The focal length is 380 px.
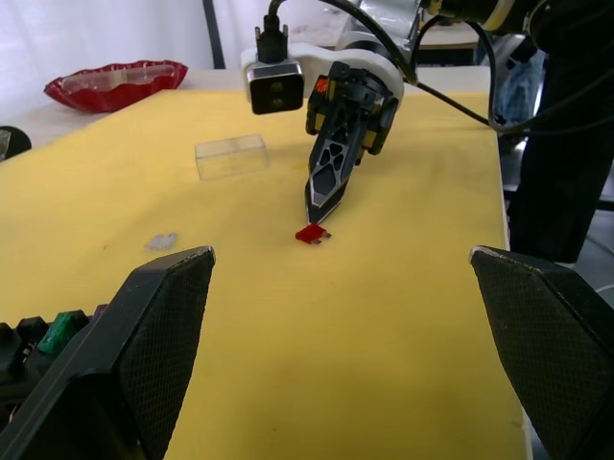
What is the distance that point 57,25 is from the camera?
79.5 centimetres

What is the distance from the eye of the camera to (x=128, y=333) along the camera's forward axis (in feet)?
0.199

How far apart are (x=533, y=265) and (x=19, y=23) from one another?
986 millimetres

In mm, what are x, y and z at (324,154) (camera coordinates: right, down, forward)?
(12, -54, 279)

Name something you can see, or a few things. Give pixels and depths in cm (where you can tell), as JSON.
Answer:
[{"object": "clear cover", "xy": [229, 156]}, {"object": "green fuse", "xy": [59, 331], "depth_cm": 16.1}]

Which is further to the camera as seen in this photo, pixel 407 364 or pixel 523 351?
pixel 407 364

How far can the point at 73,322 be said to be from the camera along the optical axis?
170mm

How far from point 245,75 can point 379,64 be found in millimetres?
98

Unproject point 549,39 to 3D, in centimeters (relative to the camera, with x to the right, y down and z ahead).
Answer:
(18.0, -14.0, 28.1)

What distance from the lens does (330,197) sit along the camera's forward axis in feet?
0.878

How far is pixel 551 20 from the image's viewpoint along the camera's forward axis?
27.1 centimetres

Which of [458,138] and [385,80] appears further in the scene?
[458,138]

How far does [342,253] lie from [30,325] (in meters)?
0.161

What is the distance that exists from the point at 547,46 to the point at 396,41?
119mm

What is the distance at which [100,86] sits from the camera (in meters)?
0.672

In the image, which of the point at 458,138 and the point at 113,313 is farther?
the point at 458,138

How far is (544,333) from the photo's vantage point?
0.072 meters

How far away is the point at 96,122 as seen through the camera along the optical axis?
22.24 inches
